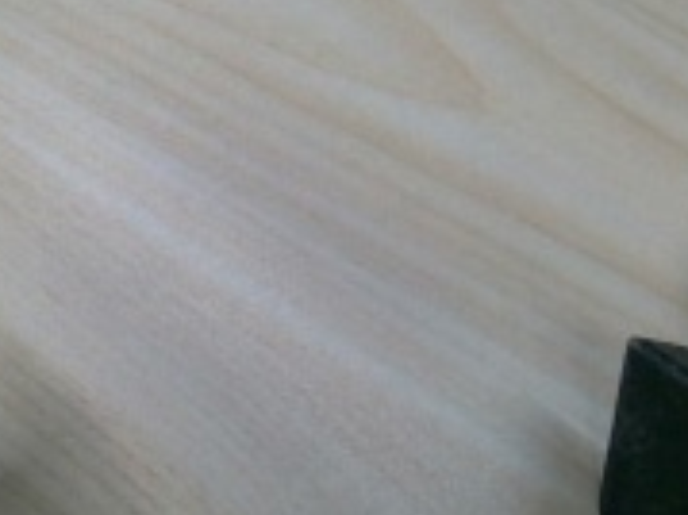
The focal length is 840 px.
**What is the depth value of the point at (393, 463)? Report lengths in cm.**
10.7 cm

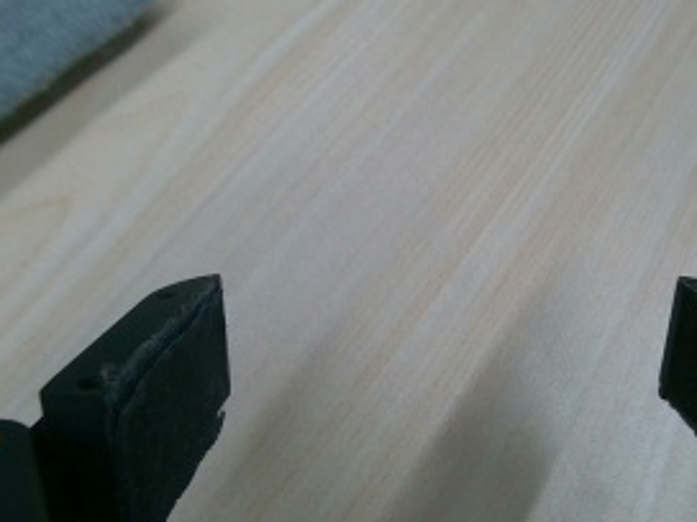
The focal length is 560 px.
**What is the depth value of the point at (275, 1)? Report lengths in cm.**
17.7 cm

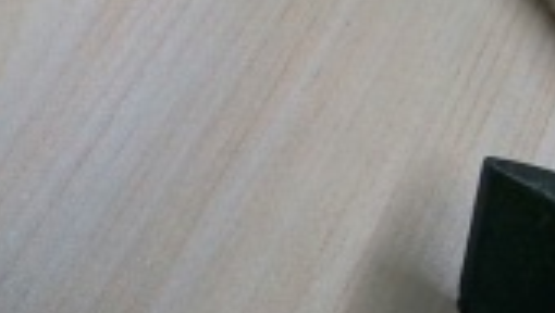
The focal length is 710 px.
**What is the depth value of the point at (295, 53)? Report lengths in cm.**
12.7 cm

